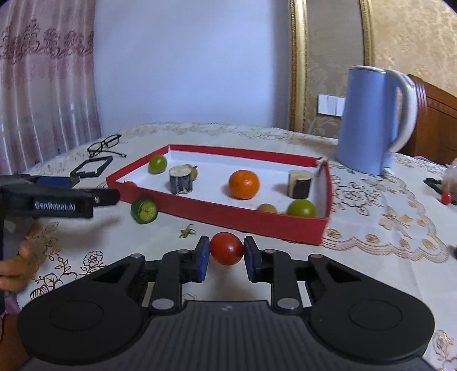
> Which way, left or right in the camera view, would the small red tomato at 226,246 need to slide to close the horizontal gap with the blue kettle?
Right
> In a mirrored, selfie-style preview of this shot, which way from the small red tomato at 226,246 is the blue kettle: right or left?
Left
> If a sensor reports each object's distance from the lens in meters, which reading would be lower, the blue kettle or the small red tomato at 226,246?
The small red tomato
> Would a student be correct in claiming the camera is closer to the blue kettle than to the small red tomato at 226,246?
No
